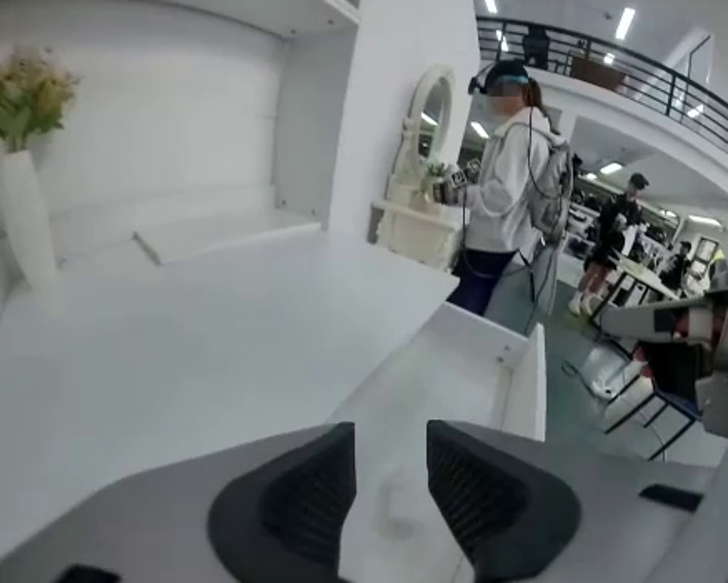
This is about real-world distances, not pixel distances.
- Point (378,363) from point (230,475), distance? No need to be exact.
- From point (378,363) to point (230,475) it is 22 cm.
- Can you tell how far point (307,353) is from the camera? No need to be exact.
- The z-distance from the camera to point (307,353) is 27 cm.
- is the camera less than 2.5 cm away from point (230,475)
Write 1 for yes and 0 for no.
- 0
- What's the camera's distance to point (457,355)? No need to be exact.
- The distance between the lens and point (457,355) is 48 cm.
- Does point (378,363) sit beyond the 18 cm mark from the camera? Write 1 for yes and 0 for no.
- 1
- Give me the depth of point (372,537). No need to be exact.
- The depth of point (372,537) is 20 cm.
